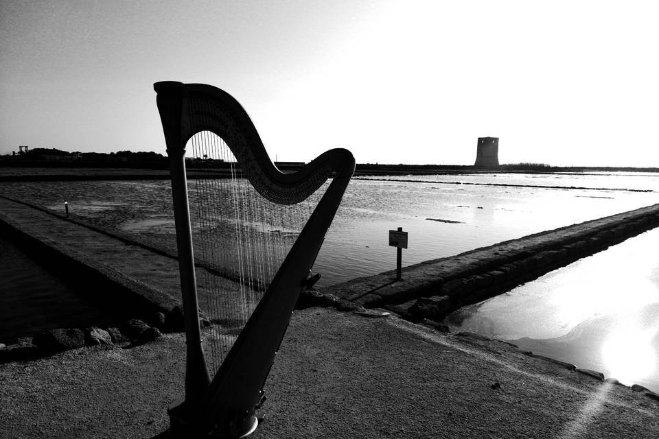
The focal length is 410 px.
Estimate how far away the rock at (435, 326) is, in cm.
481.6
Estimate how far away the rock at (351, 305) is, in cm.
517.2
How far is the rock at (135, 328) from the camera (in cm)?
430.5
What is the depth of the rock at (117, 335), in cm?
419.9
